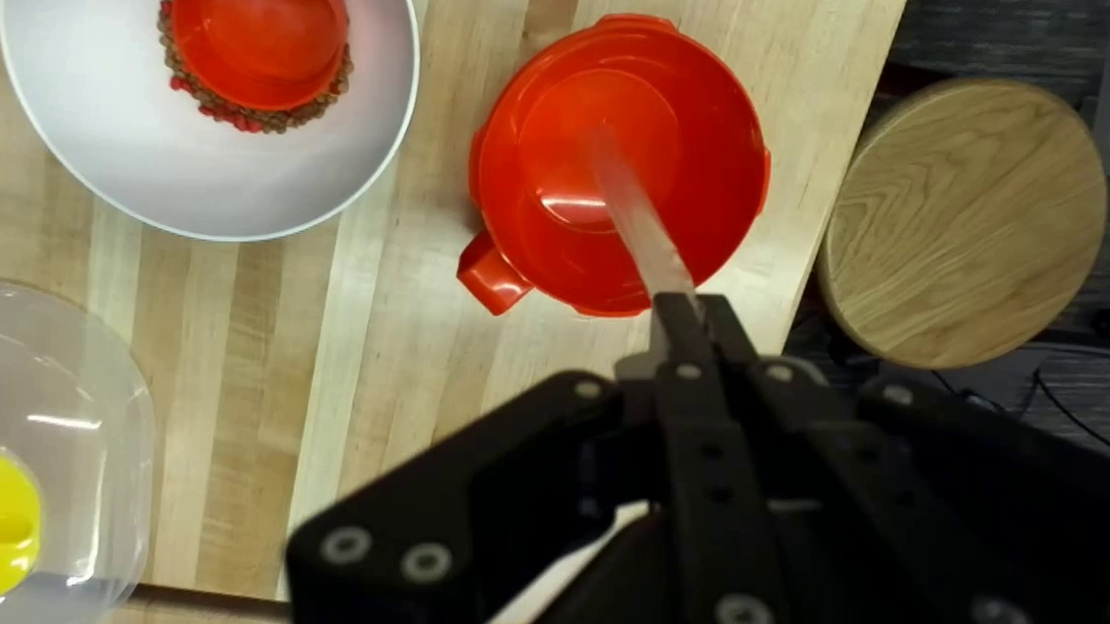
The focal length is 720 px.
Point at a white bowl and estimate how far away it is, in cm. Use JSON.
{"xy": [204, 182], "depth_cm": 36.1}
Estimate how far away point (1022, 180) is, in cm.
77.8
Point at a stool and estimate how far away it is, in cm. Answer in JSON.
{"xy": [965, 220], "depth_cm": 78.6}
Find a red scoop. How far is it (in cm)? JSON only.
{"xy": [259, 19], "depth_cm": 35.1}
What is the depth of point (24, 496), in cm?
39.8
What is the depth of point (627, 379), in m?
0.13
